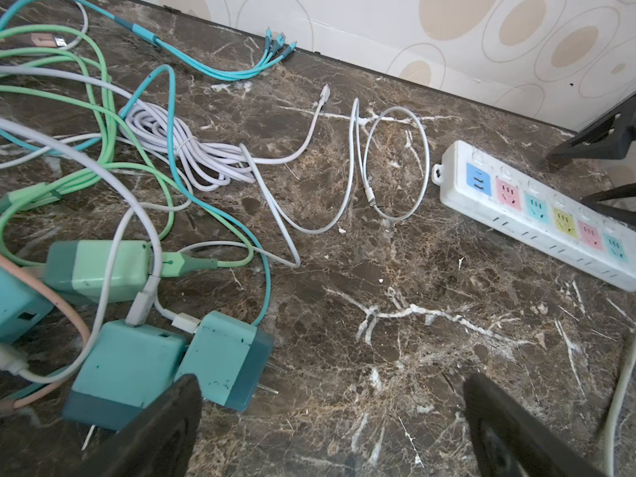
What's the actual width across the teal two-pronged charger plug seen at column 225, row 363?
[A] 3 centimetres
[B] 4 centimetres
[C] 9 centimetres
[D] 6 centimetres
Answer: B
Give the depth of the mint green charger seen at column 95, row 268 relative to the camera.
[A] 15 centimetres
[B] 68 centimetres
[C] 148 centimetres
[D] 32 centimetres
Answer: A
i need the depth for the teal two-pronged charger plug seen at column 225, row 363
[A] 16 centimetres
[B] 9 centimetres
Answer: A
